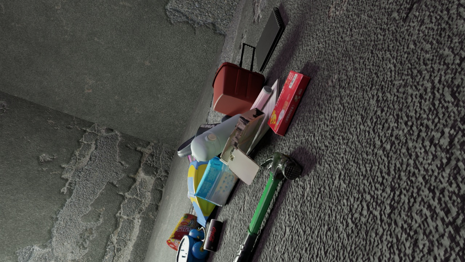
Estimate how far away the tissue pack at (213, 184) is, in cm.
93.8
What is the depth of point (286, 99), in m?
0.71
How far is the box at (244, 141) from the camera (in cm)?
79.0
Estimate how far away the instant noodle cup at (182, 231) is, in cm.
115.8
